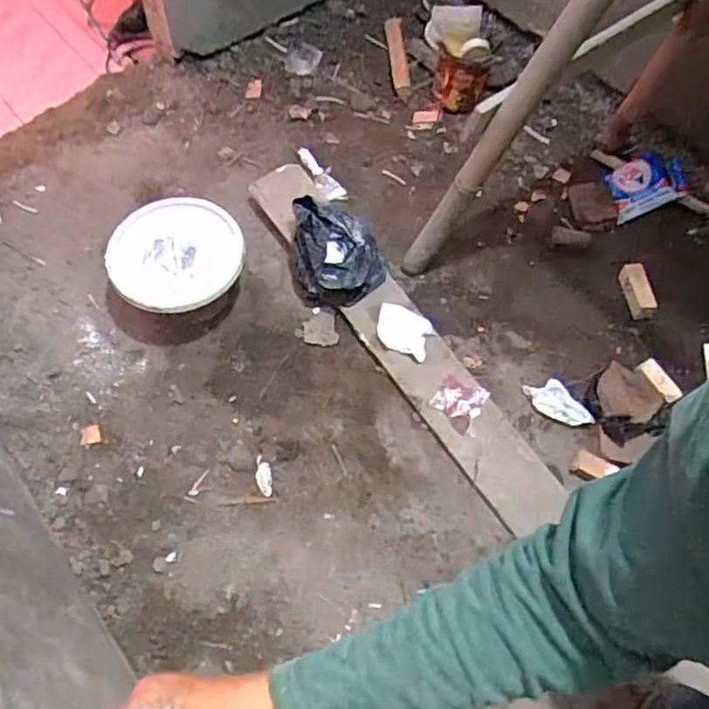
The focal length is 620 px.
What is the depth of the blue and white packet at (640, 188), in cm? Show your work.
Edges: (611, 198), (684, 166)
Real span: about 21.6 cm
Apparent span = sqrt((684 - 611)^2 + (198 - 166)^2) = 80 px
Distance = focal length * real span / apparent span = 620 * 21.6 / 80 = 167.4 cm
